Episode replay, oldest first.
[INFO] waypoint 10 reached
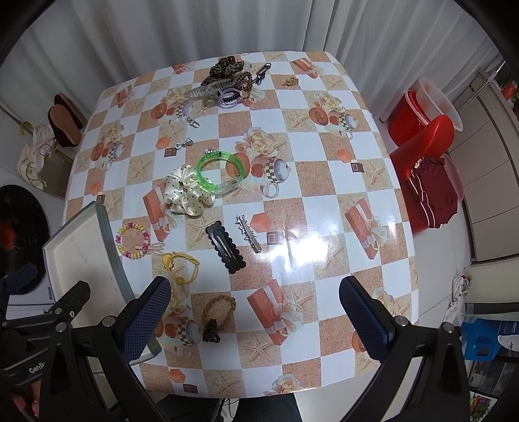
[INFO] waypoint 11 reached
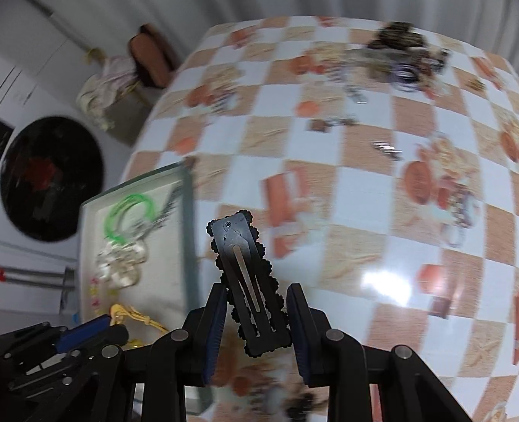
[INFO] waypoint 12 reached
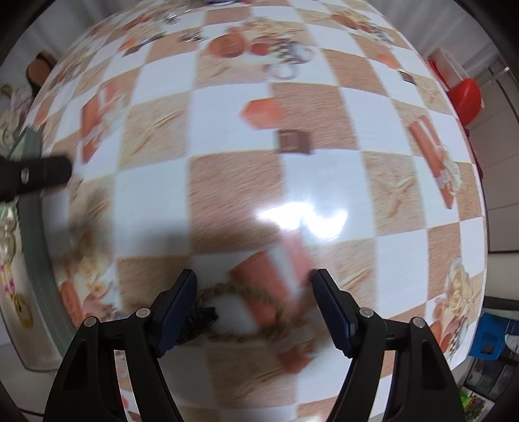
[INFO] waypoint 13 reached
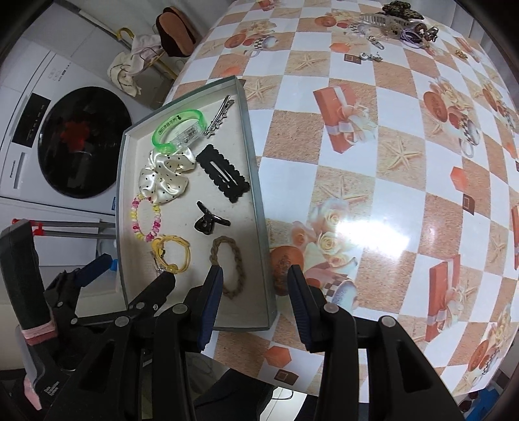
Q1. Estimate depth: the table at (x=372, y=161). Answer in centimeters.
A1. 17.6

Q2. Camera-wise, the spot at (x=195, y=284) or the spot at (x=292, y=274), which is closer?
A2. spot at (x=292, y=274)

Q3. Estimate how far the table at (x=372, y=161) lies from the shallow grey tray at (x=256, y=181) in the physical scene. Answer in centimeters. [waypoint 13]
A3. 12.7

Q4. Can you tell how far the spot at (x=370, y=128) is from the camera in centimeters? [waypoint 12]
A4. 13.3

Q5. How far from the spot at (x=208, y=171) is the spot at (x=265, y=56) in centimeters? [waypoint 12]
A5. 12.9

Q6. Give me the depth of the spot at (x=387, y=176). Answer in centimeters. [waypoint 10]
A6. 31.6

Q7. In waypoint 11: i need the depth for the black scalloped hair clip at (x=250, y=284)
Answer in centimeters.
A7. 12.3

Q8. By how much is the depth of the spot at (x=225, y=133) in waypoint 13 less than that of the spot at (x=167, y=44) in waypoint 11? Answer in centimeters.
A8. 42.9

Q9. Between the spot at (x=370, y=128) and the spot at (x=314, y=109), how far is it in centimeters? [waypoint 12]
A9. 5.0

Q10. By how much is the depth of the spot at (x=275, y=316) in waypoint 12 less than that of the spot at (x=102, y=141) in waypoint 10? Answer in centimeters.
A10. 22.8

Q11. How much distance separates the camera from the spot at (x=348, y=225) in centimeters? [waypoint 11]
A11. 22.4

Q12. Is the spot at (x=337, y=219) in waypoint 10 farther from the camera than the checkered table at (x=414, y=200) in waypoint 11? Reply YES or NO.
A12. YES.

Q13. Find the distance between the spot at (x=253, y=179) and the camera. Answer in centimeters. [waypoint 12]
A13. 12.7

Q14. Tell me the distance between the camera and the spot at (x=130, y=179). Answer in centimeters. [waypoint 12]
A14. 12.7

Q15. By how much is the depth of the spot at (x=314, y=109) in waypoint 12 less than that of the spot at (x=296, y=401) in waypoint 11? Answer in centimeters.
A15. 4.5

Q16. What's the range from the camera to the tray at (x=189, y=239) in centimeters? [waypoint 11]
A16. 25.2

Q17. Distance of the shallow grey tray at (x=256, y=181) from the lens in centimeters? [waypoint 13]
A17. 20.5

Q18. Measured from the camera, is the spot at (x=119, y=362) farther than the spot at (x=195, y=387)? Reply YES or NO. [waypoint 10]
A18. NO.

